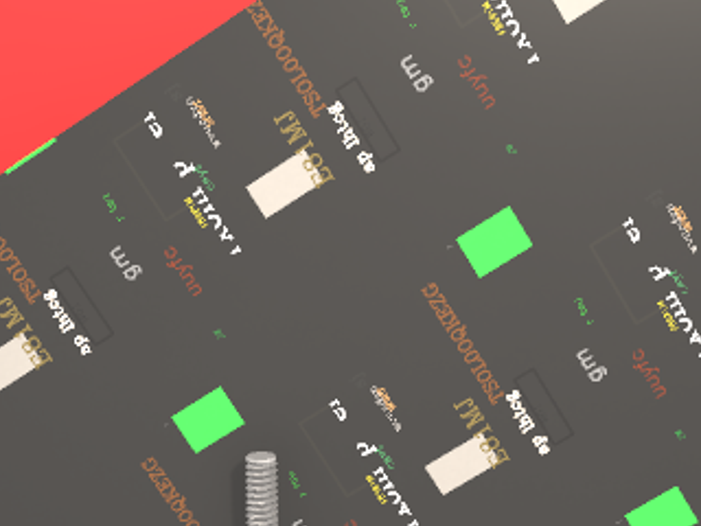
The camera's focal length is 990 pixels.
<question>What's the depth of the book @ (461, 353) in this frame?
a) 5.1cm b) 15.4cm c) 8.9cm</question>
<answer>b</answer>
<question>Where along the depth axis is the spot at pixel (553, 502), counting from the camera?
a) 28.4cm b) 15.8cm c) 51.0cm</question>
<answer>b</answer>
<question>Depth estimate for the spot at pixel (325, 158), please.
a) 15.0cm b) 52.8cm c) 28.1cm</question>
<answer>a</answer>
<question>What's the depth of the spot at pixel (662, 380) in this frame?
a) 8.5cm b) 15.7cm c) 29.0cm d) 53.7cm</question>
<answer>b</answer>
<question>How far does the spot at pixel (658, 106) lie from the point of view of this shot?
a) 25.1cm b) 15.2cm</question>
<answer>b</answer>
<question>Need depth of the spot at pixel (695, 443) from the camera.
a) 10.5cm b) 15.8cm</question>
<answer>b</answer>
